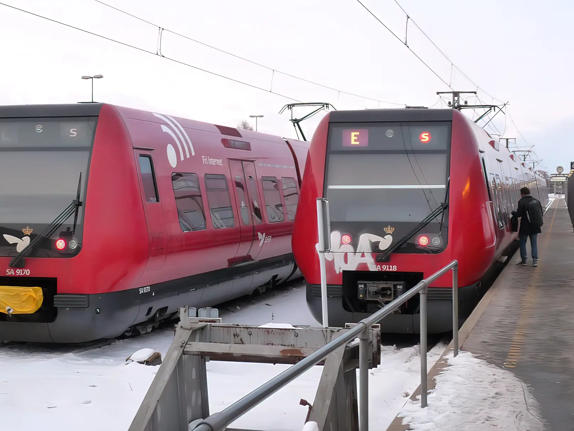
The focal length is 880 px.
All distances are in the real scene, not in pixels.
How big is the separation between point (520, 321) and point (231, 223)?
4665mm

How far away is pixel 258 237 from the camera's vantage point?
1449cm

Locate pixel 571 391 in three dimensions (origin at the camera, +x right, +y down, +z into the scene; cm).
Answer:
(220, 136, 686)

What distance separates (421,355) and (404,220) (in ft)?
13.7

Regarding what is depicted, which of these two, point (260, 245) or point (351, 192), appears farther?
point (260, 245)

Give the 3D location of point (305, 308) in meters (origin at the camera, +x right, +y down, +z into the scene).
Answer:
(0.30, 1.54, 14.60)

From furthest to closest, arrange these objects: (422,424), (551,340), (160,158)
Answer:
(160,158) → (551,340) → (422,424)

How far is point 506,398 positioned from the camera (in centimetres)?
664

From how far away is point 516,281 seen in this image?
15578 millimetres

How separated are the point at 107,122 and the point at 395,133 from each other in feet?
11.2

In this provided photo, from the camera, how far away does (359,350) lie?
5.40 m

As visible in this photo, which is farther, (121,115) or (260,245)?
(260,245)

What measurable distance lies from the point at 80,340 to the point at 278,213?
6.51m

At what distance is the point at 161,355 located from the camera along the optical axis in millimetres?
10041

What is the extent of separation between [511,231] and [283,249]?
5.35m

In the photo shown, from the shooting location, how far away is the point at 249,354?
20.1 feet

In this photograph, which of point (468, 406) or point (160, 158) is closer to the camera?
point (468, 406)

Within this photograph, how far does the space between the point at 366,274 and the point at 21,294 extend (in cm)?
396

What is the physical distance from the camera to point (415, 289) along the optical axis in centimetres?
583

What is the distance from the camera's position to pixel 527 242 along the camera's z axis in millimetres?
24638

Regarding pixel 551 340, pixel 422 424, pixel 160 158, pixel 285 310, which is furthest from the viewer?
pixel 285 310

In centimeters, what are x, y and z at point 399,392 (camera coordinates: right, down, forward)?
(104, 163, 823)

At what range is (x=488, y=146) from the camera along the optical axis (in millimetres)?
13673
